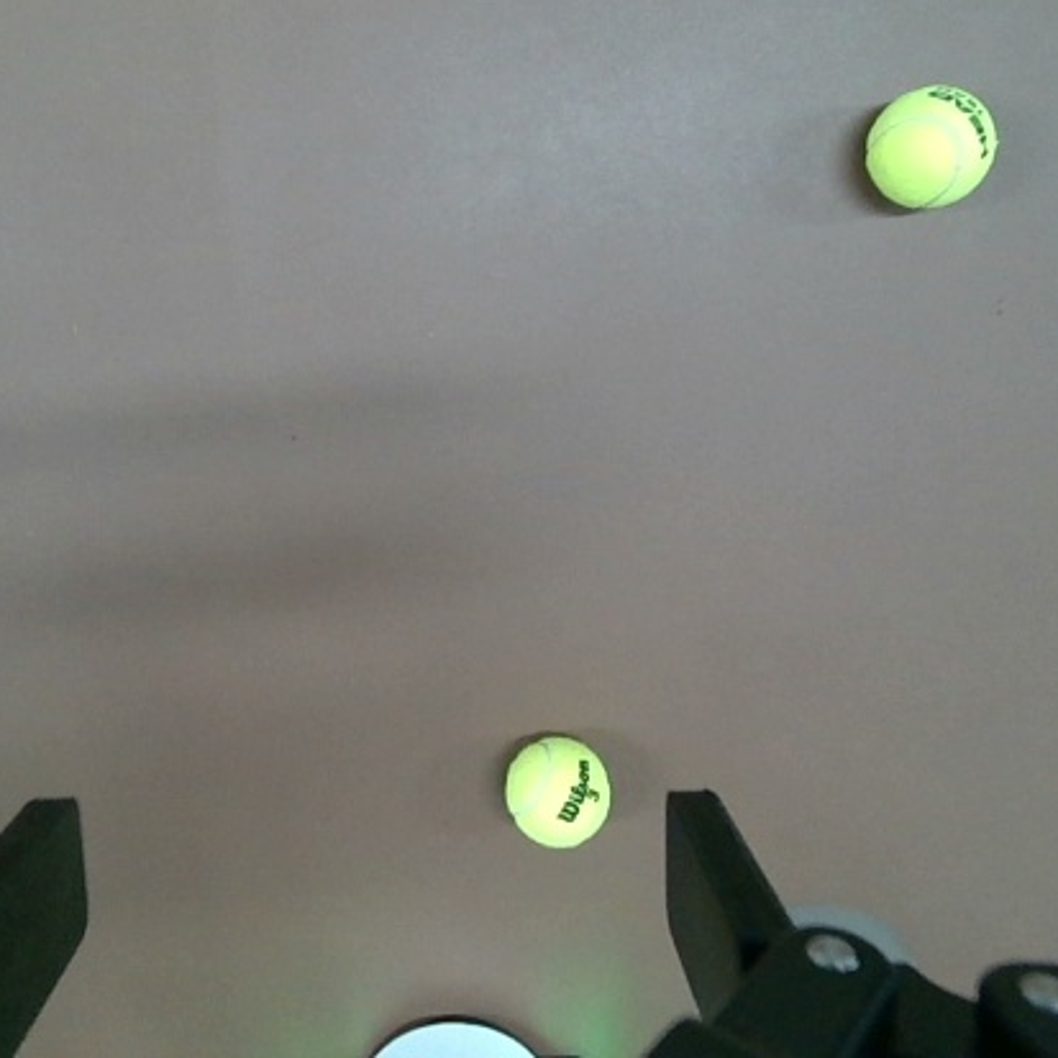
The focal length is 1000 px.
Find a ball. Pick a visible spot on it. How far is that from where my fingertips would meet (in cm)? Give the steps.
Where the fingertips would meet: at (376, 808), depth: about 16.4 cm
Ball: at (933, 142), depth: about 54.1 cm
Forward = object depth - fingertip depth = 54.1 - 16.4 = 37.7 cm
Right of the fingertips: about 28.1 cm
Down from the fingertips: about -22.8 cm
Straight-line distance = sqrt(forward^2 + right^2 + down^2) = sqrt(37.7^2 + 28.1^2 + (-22.8)^2) = 52.3 cm
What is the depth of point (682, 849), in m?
0.140
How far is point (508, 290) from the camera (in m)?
0.618
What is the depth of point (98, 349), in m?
0.633
